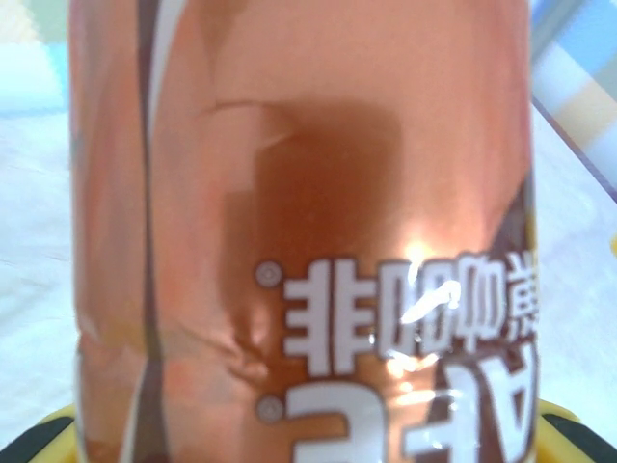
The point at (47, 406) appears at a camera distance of 31.9 centimetres.
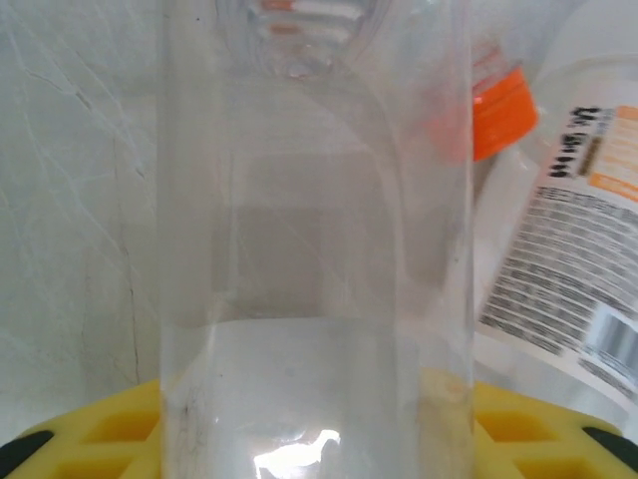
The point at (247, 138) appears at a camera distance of 12.0 centimetres.
